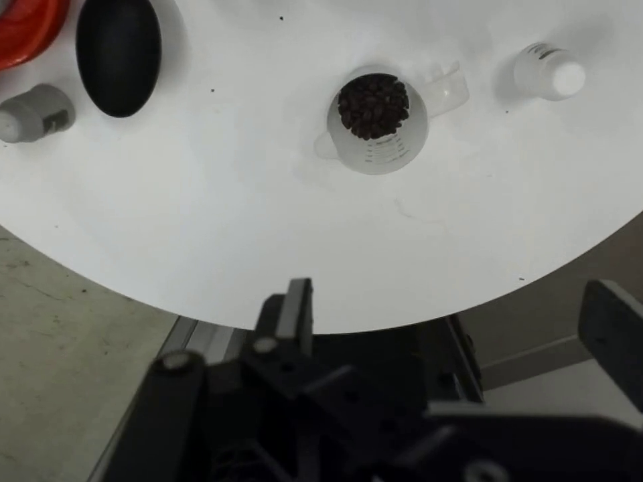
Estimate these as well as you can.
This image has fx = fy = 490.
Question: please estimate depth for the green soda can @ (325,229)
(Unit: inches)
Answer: Not visible.

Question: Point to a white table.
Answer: (191,254)

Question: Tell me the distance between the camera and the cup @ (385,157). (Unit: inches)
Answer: Roughly 18.5 in.

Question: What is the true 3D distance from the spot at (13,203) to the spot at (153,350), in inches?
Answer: Roughly 44.5 in.

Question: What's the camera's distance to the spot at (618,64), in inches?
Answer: Roughly 16.6 in.

